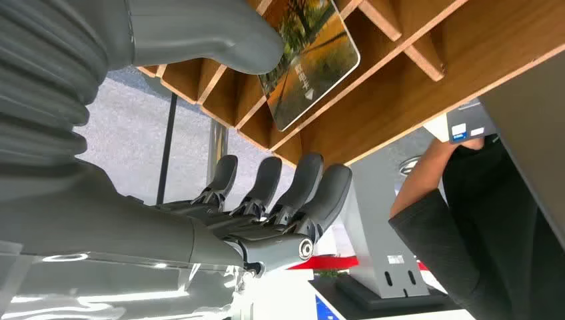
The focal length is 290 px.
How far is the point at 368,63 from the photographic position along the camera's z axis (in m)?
0.14

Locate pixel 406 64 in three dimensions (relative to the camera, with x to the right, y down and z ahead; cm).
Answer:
(7.1, -5.6, 16.2)

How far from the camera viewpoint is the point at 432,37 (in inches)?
5.92

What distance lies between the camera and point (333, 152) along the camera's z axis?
19.8 centimetres

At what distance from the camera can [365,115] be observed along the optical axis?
179 millimetres

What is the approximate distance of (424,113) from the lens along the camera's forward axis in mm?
142

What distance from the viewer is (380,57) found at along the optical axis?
13.7cm

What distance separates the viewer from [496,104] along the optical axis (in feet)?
0.47

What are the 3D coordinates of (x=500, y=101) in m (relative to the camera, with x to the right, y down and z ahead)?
(0.108, -0.031, 0.141)

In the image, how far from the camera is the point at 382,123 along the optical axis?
165 mm

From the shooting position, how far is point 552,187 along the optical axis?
0.11 meters
